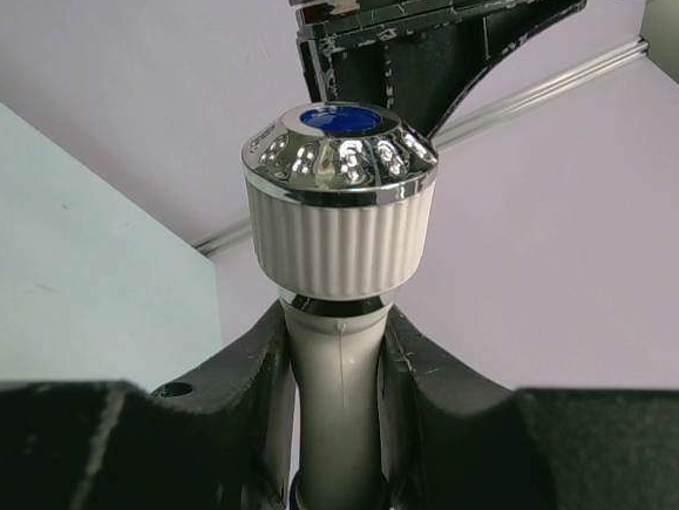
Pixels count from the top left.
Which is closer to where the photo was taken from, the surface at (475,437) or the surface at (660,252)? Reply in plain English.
In this photo, of the surface at (475,437) and the surface at (660,252), the one closer to the camera is the surface at (475,437).

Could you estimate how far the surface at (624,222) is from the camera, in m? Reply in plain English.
The depth at the surface at (624,222) is 0.718 metres.

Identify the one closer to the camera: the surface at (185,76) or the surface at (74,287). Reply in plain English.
From the camera's viewpoint, the closer of the surface at (185,76) and the surface at (74,287) is the surface at (74,287).

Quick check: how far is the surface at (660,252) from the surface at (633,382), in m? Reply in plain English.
The 3D distance between the surface at (660,252) and the surface at (633,382) comes to 0.205 metres.

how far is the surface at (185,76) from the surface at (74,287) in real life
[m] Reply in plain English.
The Euclidean distance from the surface at (74,287) to the surface at (185,76) measures 0.347 metres.

